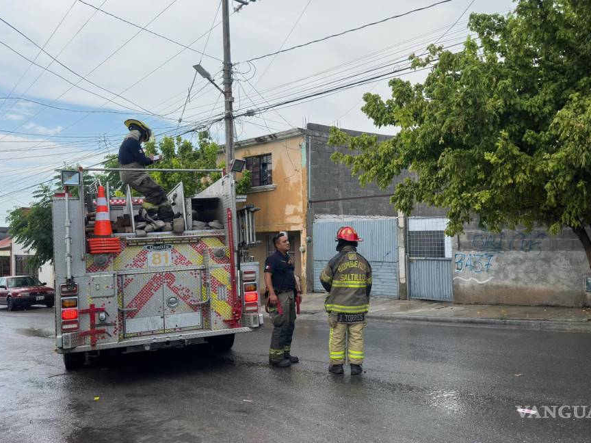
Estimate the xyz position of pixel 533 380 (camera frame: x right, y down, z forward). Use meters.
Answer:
(2.52, 1.68, 6.30)

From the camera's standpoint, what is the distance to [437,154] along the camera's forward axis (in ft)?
34.4

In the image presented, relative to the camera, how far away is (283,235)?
7.65m

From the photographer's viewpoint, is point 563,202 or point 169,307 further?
point 563,202

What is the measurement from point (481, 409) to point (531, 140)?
505 cm

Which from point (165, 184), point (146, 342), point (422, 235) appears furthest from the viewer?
point (165, 184)

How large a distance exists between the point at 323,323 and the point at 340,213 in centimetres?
753

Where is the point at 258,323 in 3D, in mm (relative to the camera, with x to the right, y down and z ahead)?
(-477, 1333, 7794)

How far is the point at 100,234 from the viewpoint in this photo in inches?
287

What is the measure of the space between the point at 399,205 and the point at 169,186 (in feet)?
36.1

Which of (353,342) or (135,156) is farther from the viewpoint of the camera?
(135,156)

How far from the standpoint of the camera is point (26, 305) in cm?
2477

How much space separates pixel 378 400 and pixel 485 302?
9531 mm

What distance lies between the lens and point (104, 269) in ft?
23.9

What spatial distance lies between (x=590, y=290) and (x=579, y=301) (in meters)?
0.43

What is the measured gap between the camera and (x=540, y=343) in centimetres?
885

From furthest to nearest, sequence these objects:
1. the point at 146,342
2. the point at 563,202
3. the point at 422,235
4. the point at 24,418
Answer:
the point at 422,235
the point at 563,202
the point at 146,342
the point at 24,418

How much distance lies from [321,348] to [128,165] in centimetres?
387

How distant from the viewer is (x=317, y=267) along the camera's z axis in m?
20.1

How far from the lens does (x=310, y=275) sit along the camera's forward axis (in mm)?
20277

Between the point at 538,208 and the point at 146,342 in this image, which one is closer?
the point at 146,342

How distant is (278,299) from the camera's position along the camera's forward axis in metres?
7.49

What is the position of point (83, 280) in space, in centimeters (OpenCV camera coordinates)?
(-252, 70, 712)
